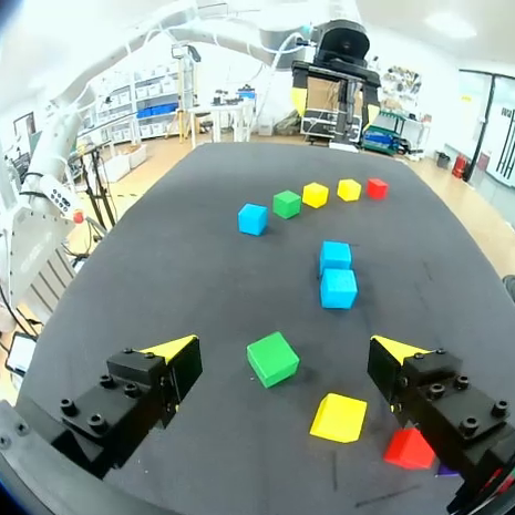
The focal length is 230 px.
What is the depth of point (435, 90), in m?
3.155
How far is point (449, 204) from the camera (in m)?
2.384
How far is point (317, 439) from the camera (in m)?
0.139
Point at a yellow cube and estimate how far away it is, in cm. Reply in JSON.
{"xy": [338, 420], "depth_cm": 12.7}
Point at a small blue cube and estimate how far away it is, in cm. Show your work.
Position in the image: (253, 215)
Endpoints: (253, 204), (253, 234)
Span in the image = 234 − 204 = 30 px
Actual span ≈ 4.2 cm
Distance from the camera = focal length × actual span ÷ span in the image = 230 × 4.2 ÷ 30 = 32.2 cm
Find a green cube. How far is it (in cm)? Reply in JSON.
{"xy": [275, 360], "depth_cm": 16.0}
